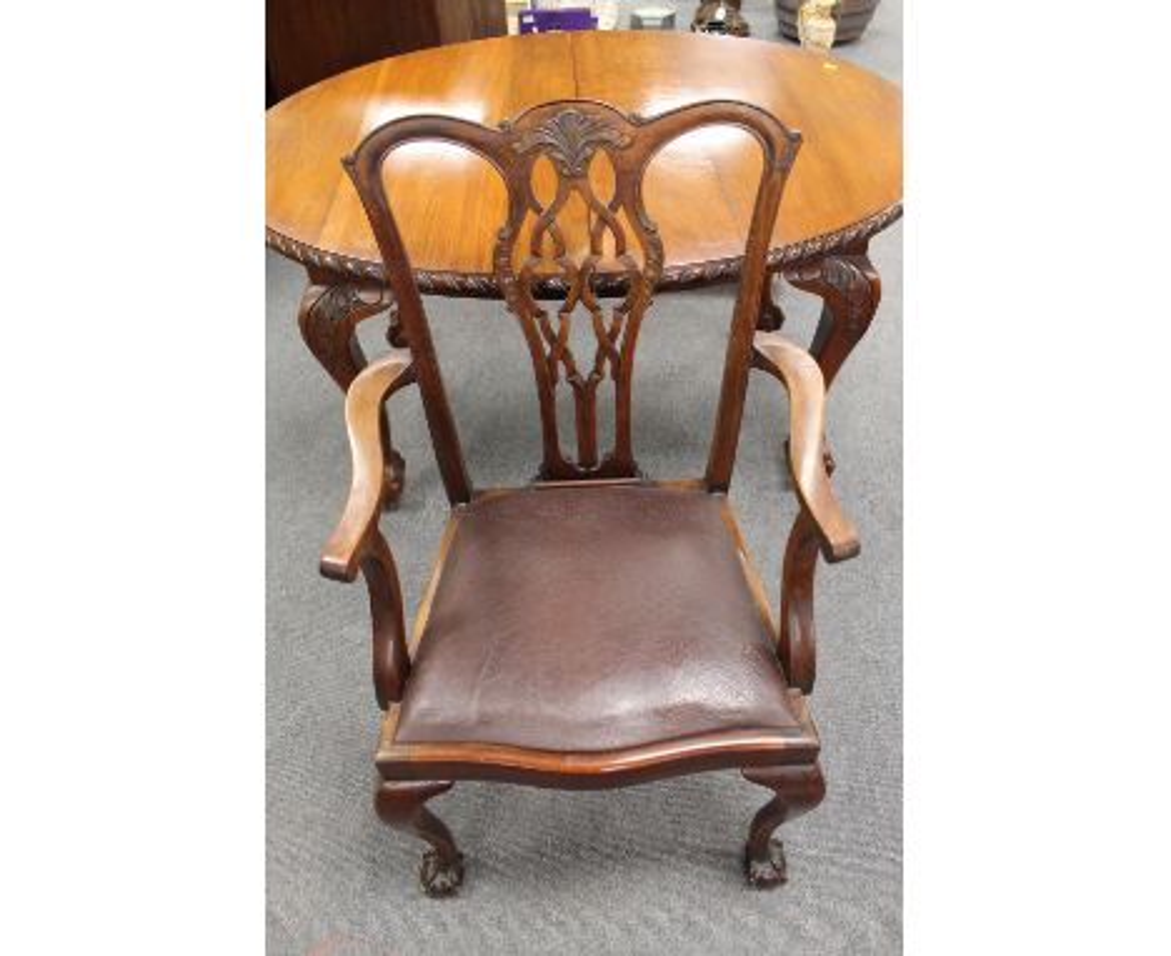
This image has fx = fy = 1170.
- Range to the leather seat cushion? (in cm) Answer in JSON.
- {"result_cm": 150}
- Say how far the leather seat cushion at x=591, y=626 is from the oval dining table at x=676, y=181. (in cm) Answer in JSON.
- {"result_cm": 83}
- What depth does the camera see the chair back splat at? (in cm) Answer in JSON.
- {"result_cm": 157}
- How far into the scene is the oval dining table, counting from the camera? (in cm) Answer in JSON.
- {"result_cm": 194}
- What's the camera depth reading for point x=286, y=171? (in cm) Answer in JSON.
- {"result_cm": 205}
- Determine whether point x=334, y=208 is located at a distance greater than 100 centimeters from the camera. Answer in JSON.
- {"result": true}
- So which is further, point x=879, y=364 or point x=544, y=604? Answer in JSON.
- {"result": "point x=879, y=364"}
